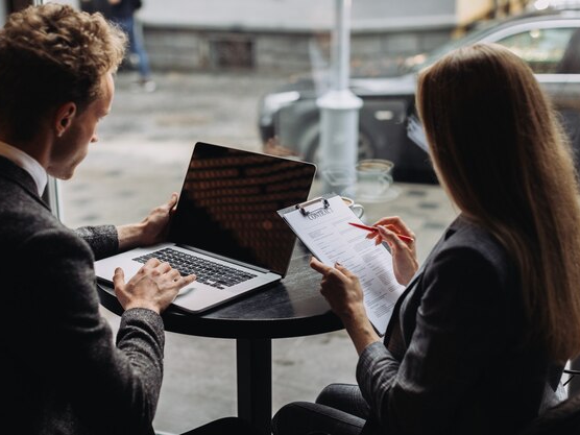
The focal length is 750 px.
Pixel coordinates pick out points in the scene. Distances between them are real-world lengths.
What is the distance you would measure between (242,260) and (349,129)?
3.14 meters

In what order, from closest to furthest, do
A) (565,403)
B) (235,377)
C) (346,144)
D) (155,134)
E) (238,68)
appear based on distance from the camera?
(565,403)
(235,377)
(346,144)
(155,134)
(238,68)

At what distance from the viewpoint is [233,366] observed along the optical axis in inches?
121

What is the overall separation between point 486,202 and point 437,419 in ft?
1.13

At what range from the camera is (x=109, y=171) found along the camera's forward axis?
6.26 meters

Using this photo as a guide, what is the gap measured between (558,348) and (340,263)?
0.51 metres

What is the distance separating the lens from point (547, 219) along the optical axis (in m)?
1.17

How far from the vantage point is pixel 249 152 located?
5.74ft

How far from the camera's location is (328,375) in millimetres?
3024

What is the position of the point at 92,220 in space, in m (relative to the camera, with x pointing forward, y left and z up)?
(4.98, 1.30, -0.02)

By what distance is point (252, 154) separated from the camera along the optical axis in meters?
1.74

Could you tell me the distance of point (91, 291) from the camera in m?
1.16

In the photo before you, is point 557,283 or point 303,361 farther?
point 303,361

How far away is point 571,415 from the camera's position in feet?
3.59

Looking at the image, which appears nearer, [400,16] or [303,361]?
[303,361]

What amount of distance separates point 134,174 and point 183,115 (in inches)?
98.3

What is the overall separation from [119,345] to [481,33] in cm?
354

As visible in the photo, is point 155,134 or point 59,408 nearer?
point 59,408

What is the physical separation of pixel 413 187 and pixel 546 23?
4.91 ft

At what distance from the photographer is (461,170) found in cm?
118

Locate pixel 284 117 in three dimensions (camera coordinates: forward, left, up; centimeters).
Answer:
(528, 4, 70)

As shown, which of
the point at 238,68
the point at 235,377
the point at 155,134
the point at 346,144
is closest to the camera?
the point at 235,377

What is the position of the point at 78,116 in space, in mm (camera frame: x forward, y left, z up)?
(1289, 360, 173)
